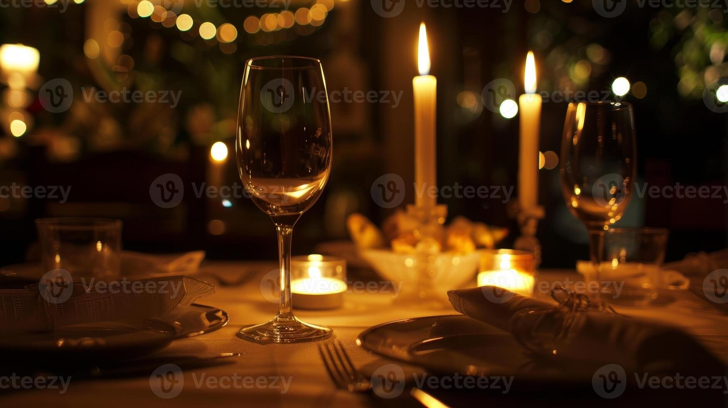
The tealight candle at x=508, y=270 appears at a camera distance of 81.8 centimeters.
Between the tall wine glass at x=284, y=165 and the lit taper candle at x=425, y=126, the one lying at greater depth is the lit taper candle.
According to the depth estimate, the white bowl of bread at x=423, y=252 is 83.2 centimeters from the camera.
